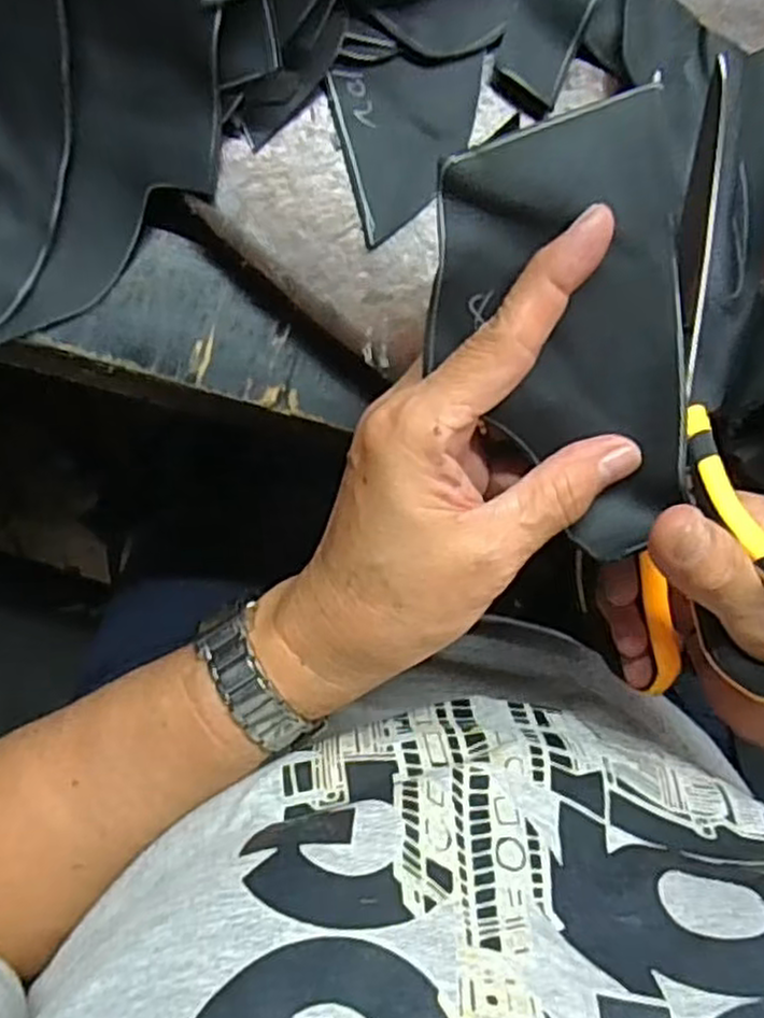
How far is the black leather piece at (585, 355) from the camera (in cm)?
23.7
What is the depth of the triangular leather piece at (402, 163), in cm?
28.4
